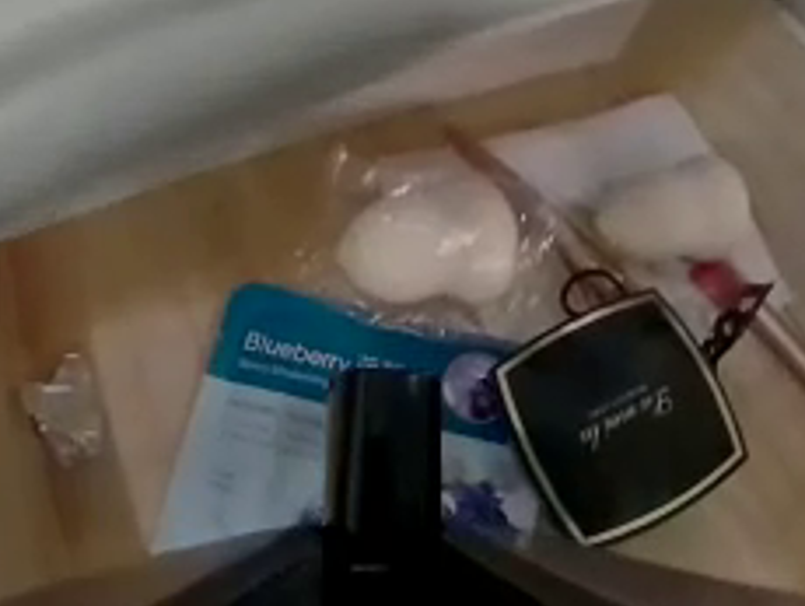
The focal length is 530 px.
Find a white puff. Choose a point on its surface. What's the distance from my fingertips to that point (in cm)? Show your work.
Where the fingertips would meet: at (431, 514), depth: about 11.0 cm
White puff: at (418, 236), depth: about 16.6 cm
Ahead = object depth - fingertip depth = 16.6 - 11.0 = 5.6 cm
Right of the fingertips: about -0.1 cm
Down from the fingertips: about -6.4 cm
Total distance = sqrt(ahead^2 + right^2 + down^2) = sqrt(5.6^2 + (-0.1)^2 + (-6.4)^2) = 8.5 cm
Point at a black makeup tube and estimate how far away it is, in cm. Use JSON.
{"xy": [379, 551], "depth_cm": 9.9}
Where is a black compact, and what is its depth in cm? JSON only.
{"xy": [621, 415], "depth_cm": 14.0}
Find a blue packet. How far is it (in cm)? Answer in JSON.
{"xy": [267, 394], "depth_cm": 16.5}
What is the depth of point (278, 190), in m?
0.20
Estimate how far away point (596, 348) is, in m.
0.15
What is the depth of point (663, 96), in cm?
21.6
